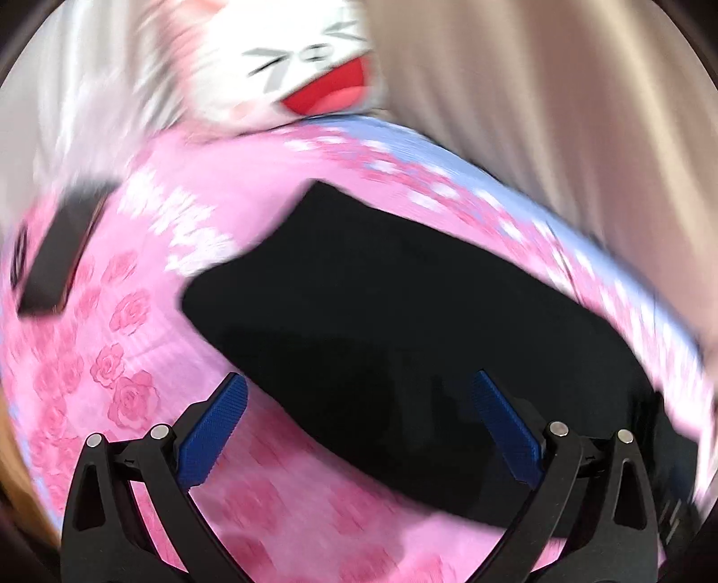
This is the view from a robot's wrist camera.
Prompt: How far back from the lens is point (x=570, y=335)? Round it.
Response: 20 cm

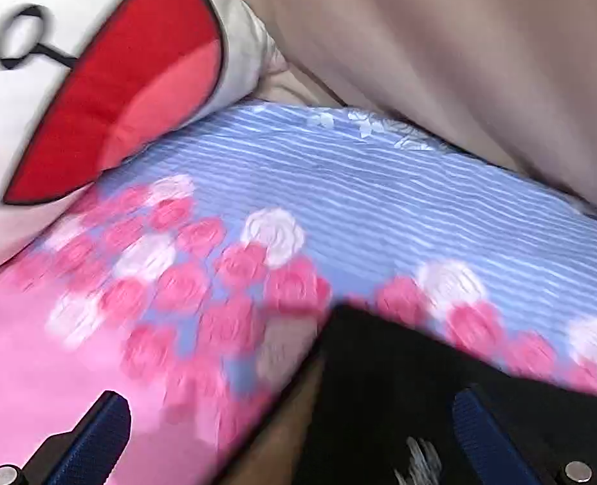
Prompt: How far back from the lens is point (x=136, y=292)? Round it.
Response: 19 cm

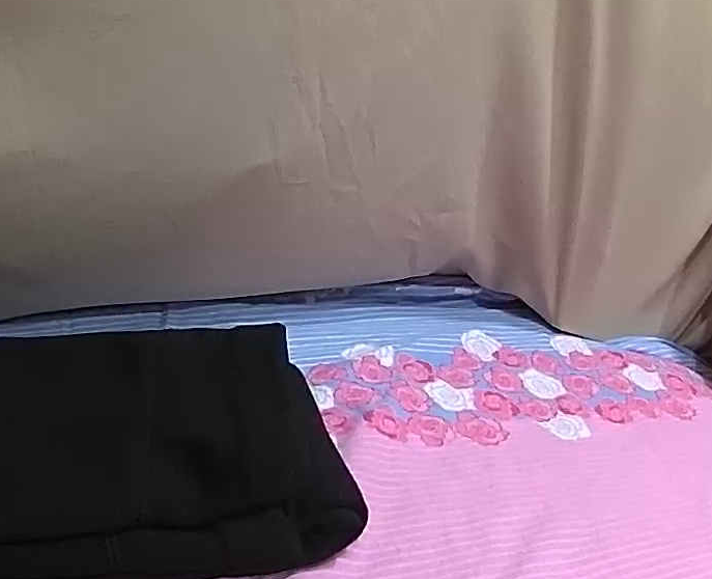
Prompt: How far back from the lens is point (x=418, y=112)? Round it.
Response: 45 cm

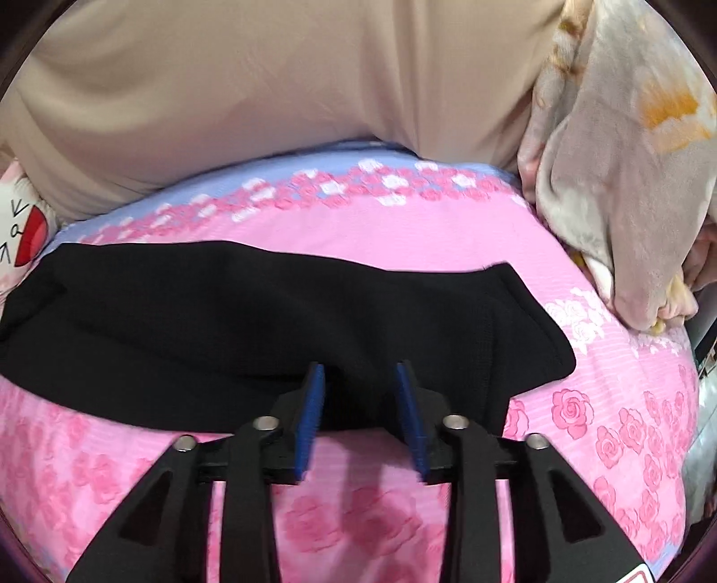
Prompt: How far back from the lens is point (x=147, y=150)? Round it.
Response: 33 cm

